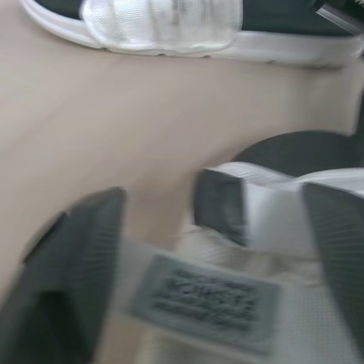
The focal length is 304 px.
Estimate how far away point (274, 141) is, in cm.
16.2
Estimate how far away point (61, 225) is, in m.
0.074
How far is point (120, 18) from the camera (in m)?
0.203
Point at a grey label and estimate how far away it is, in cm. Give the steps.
Location: (204, 294)
Edges: (139, 286), (275, 322)
Span in the image = √((275 - 139)² + (322 - 286)²) = 141 px
Actual span ≈ 3.9 cm
Distance = focal length × actual span / span in the image = 304 × 3.9 / 141 = 8.4 cm
